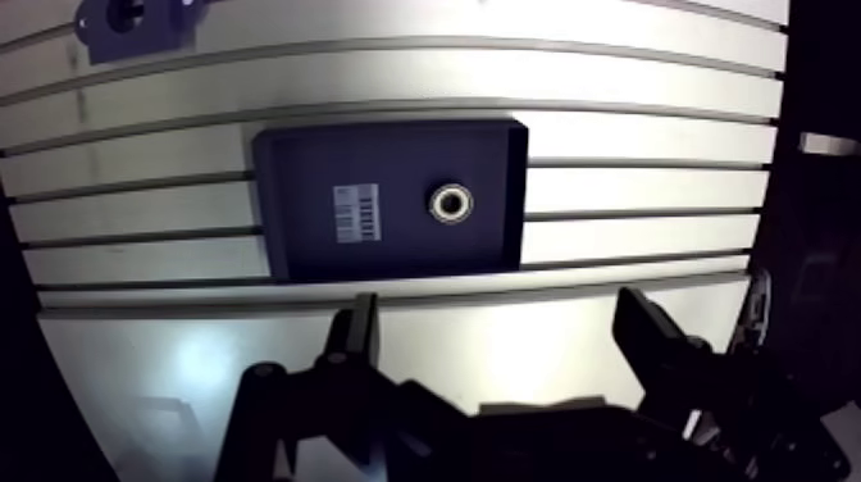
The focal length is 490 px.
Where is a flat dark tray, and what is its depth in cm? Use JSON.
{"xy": [309, 244], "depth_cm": 41.2}
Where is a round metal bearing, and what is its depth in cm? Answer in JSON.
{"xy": [450, 203], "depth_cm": 40.4}
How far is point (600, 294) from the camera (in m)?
0.459
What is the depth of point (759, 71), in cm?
38.2
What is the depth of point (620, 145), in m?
0.401
